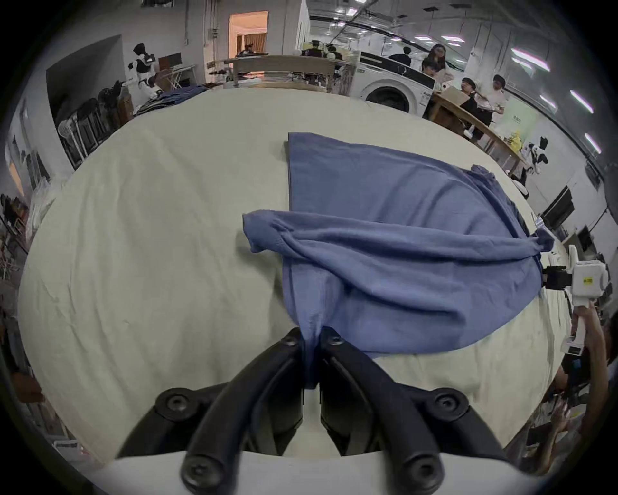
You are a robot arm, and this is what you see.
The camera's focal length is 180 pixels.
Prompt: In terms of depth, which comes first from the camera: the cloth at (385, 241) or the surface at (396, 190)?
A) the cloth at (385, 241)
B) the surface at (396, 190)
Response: A

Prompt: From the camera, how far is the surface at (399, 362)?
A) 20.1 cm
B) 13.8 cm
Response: B

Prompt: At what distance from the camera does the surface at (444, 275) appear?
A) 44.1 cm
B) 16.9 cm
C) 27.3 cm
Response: B

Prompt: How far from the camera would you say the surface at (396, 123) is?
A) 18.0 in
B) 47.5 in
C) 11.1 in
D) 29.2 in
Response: A

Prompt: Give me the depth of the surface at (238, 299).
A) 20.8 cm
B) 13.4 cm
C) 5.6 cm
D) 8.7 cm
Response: B

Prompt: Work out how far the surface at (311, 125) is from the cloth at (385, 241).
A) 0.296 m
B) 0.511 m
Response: A

